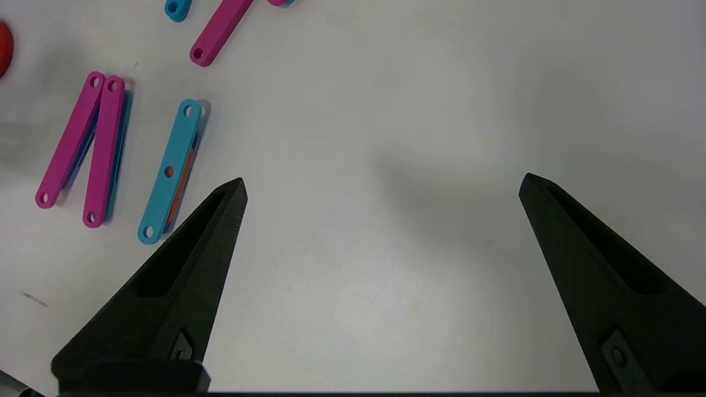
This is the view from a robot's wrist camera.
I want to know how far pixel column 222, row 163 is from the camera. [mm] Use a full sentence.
In camera coordinates, pixel column 222, row 163 has a depth of 282 mm.
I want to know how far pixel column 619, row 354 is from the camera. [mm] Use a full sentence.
In camera coordinates, pixel column 619, row 354 has a depth of 78 mm.
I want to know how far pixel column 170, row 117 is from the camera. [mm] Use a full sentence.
In camera coordinates, pixel column 170, row 117 has a depth of 298 mm.
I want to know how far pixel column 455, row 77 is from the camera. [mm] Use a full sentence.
In camera coordinates, pixel column 455, row 77 has a depth of 241 mm.
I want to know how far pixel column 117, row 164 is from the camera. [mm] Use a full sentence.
In camera coordinates, pixel column 117, row 164 has a depth of 307 mm.
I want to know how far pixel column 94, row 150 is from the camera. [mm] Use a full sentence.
In camera coordinates, pixel column 94, row 150 has a depth of 301 mm.
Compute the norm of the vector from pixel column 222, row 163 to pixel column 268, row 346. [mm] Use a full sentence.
The distance separating pixel column 222, row 163 and pixel column 268, row 346 is roughly 143 mm.
